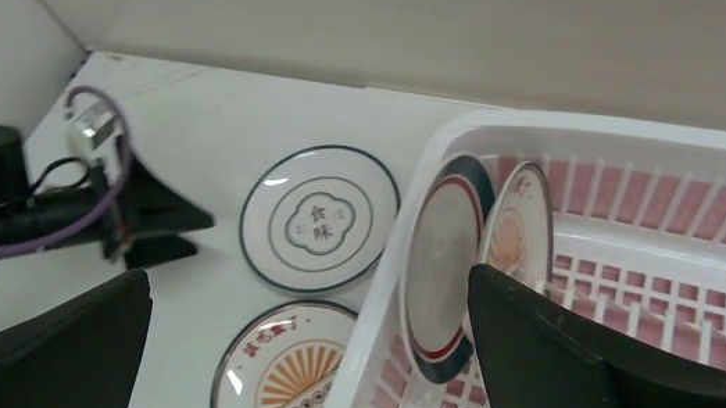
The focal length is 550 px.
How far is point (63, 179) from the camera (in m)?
0.748
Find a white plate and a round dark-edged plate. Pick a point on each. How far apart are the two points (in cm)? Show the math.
White plate: at (319, 211), depth ≈ 60.5 cm
Round dark-edged plate: at (446, 238), depth ≈ 43.4 cm
Offset in the image plane ≈ 10.4 cm
Depth offset = 60.5 − 43.4 = 17.1 cm
Straight-line distance = √(offset in the image plane² + depth offset²) = √(10.4² + 17.1²) = 20.0 cm
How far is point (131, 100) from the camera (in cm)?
79.2
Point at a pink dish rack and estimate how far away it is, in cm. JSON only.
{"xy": [662, 204], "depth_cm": 43.5}
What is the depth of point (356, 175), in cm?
61.2
